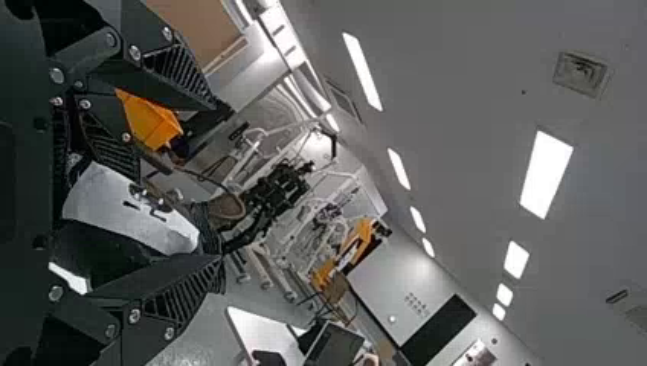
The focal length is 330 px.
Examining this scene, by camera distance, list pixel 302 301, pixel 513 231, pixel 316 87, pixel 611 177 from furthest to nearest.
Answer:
pixel 316 87 → pixel 302 301 → pixel 513 231 → pixel 611 177

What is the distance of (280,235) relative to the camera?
5.397 metres

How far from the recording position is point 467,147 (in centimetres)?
352.6

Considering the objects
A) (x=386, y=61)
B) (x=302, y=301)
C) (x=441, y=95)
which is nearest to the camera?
(x=441, y=95)

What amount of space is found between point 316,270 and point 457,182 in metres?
3.382

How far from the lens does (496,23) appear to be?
2.122 m

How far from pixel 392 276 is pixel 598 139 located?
6156 mm

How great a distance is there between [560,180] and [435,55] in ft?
4.730

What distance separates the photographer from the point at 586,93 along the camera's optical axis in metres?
1.930

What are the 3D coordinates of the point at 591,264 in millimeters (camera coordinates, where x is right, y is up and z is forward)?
(2608, -828, 3261)

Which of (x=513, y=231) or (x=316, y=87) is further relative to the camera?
(x=316, y=87)

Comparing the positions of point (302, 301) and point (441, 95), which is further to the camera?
point (302, 301)

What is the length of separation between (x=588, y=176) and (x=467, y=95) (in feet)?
3.652

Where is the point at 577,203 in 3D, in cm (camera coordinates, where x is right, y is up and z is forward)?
(210.9, -18.8, 278.3)

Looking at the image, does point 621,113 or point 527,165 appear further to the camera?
point 527,165

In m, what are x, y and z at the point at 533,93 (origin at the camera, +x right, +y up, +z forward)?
(1.425, 0.612, 2.290)

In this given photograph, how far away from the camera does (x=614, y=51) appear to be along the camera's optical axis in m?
1.670

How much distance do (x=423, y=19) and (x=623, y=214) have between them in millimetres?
2126

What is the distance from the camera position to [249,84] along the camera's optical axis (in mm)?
4858

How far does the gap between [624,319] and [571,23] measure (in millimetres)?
3444

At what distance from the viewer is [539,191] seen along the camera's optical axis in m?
2.915

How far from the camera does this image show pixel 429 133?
403.0 cm

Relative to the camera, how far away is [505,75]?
2.381 metres
